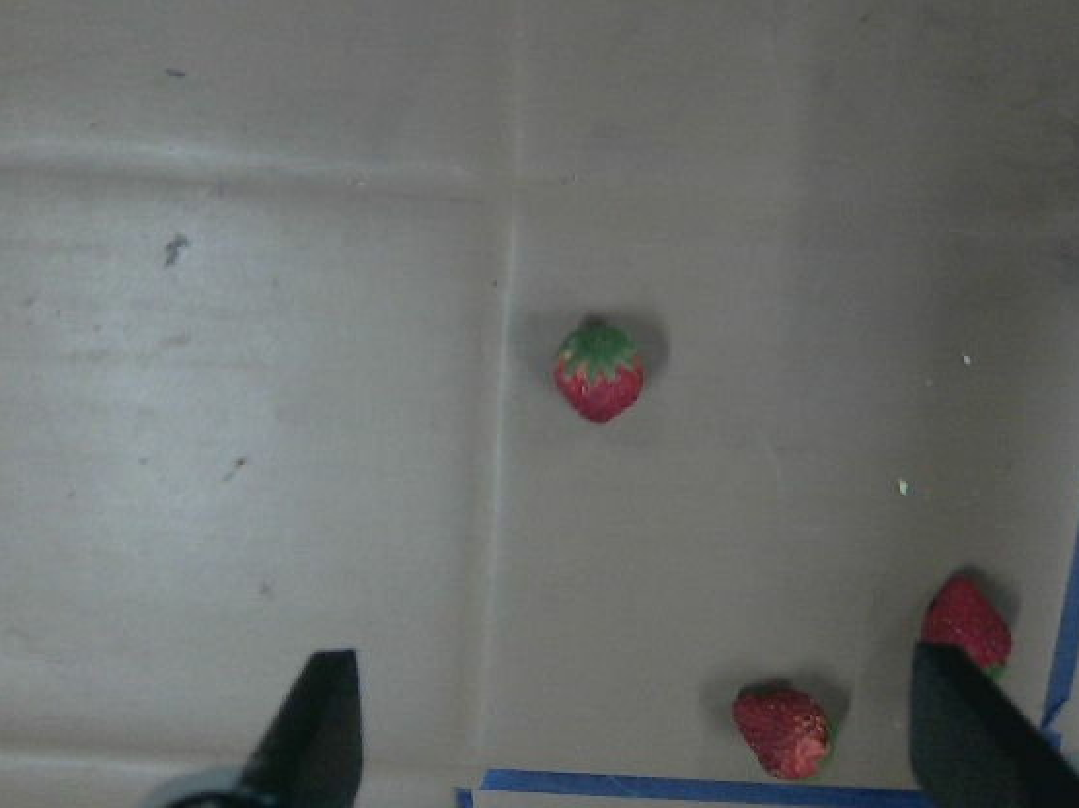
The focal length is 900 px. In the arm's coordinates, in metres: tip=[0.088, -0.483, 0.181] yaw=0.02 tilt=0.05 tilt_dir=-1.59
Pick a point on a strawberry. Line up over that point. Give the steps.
Strawberry: at (600, 374)
Where the gripper would land: (597, 426)
Gap right in the image ≈ 0.000 m
Gap up in the image ≈ 0.025 m
Image right, in the arm's axes = (cos(yaw), sin(yaw)) = (cos(0.02), sin(0.02)) = (1.000, 0.020)
Image up, in the arm's axes = (-sin(yaw), cos(yaw)) = (-0.020, 1.000)
Move = gap right * image right + gap up * image up = 0.000 * (1.000, 0.020) + 0.025 * (-0.020, 1.000) = (-0.001, 0.025) m
Target = tip + move = (0.088, -0.483) + (-0.001, 0.025) = (0.087, -0.458) m
Length of the move = sqrt((-0.001)^2 + 0.025^2) = 0.025 m
Already lined up (within 0.02 m)? 0.025 >= 0.02, so no
